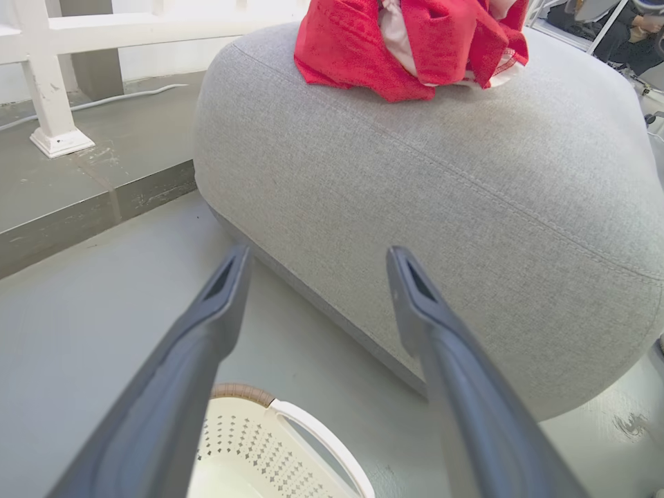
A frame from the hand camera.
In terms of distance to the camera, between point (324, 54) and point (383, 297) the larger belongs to point (383, 297).
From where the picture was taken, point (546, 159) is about 31 centimeters away.
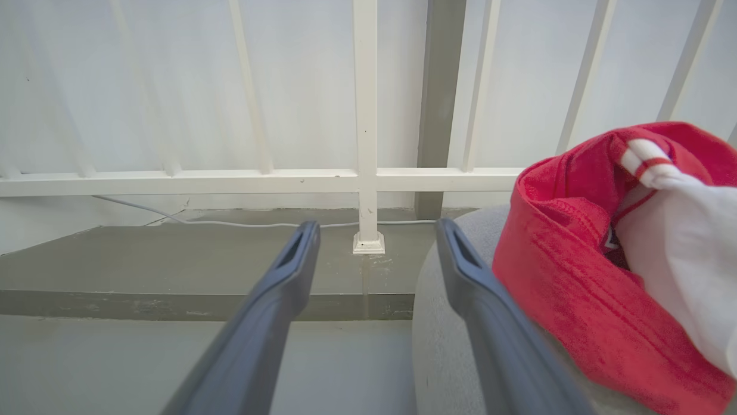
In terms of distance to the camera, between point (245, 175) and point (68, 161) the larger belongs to point (68, 161).
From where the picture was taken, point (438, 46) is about 65 centimeters away.
